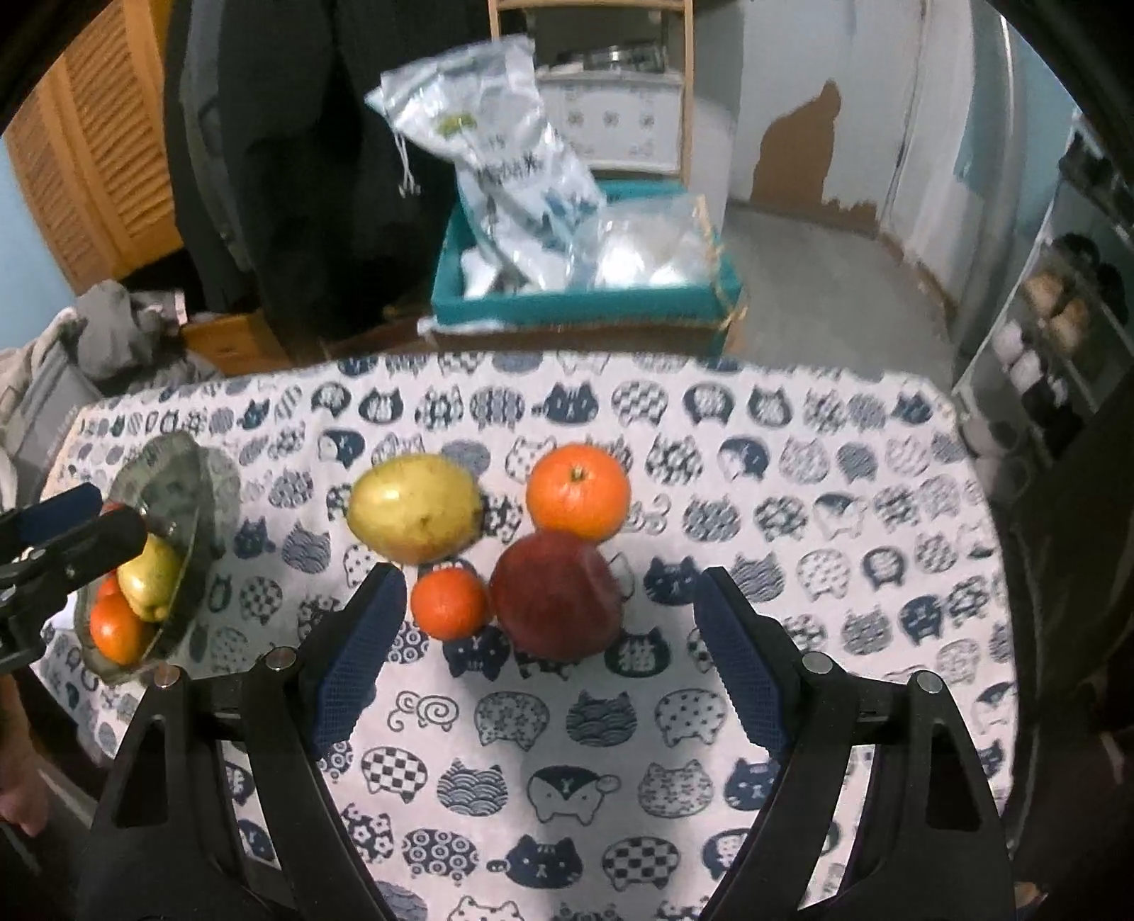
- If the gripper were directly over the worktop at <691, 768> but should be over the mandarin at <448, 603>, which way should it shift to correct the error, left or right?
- Left.
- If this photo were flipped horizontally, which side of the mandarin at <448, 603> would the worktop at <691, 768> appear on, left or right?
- Left.
